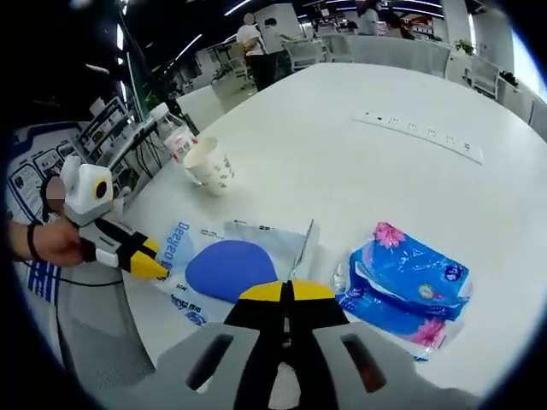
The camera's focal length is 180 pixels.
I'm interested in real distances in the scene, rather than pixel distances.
Input: What is the Euclidean distance between pixel x=300, y=199 and pixel x=184, y=100? Reply in plain English.
Output: The distance separating pixel x=300, y=199 and pixel x=184, y=100 is roughly 196.5 cm.
Input: the depth at pixel x=184, y=100? Reply in plain English.
Output: The distance between the camera and pixel x=184, y=100 comes out to 150.5 cm.
Input: What distance is pixel x=397, y=274 from the camera at? Reply in plain English.
Output: Looking through the camera, pixel x=397, y=274 is about 13.3 cm away.
Input: How far off is pixel x=235, y=195 from whoever took this picture? Reply in plain English.
Output: Seen from the camera, pixel x=235, y=195 lies at a depth of 28.5 cm.
Input: Could you estimate how far pixel x=208, y=214 is from the camera? Reply in plain English.
Output: From the viewpoint of this photo, pixel x=208, y=214 is 27.6 cm away.
Input: How far is pixel x=300, y=199 from where the picture was taken? Reply in plain English.
Output: The camera is separated from pixel x=300, y=199 by 24.0 cm.
Input: Length of the straight line joining pixel x=208, y=214 and pixel x=290, y=126? Reply in plain English.
Output: Pixel x=208, y=214 and pixel x=290, y=126 sit about 24.8 cm from each other.
Input: Estimate depth: pixel x=290, y=126. Reply in plain English.
Output: The camera sees pixel x=290, y=126 at a depth of 37.2 cm.
